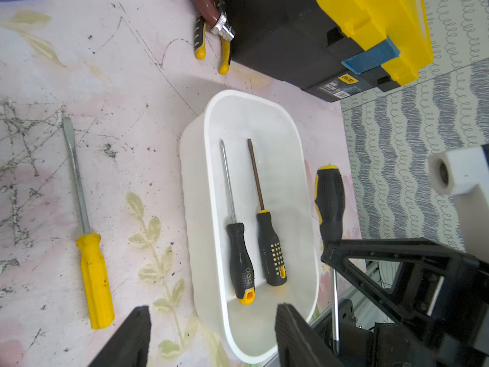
<question>Which way, left or right, should the view swing so the shot moves off the yellow screwdriver at 94,271 and onto the black-handled screwdriver at 239,258?</question>
<answer>right</answer>
<question>Turned a quarter turn clockwise, would the black-handled screwdriver at 239,258 sit above the yellow screwdriver at 94,271 in the picture?</question>
<answer>no</answer>
<question>If this scene were split into depth-ordered layers for compositing, would the layer for the yellow screwdriver at 94,271 sit below the layer for the black-handled screwdriver at 239,258?</question>
<answer>no</answer>
